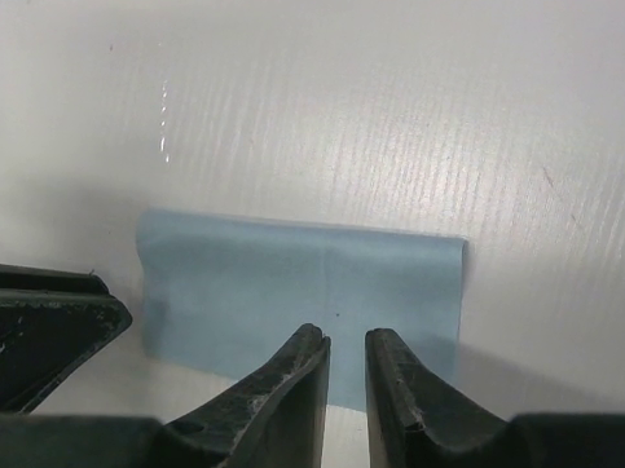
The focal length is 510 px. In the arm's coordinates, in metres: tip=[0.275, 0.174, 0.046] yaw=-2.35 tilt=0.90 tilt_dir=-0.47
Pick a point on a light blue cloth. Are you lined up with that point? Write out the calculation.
Light blue cloth: at (232, 286)
Going straight down, the gripper lands at: (386, 325)
Offset right in the image ≈ -0.066 m
Offset up in the image ≈ 0.012 m
Image right, in the arm's axes = (cos(yaw), sin(yaw)) = (cos(-2.35), sin(-2.35)) = (-0.703, -0.711)
Image up, in the arm's axes = (-sin(yaw), cos(yaw)) = (0.711, -0.703)
Move = offset right * image right + offset up * image up = -0.066 * (-0.703, -0.711) + 0.012 * (0.711, -0.703) = (0.055, 0.038) m
Goal = tip + move = (0.275, 0.174) + (0.055, 0.038) = (0.330, 0.212) m
Distance to move = sqrt(0.055^2 + 0.038^2) = 0.067 m
Lined up (within 0.02 m)? 0.067 >= 0.02, so no
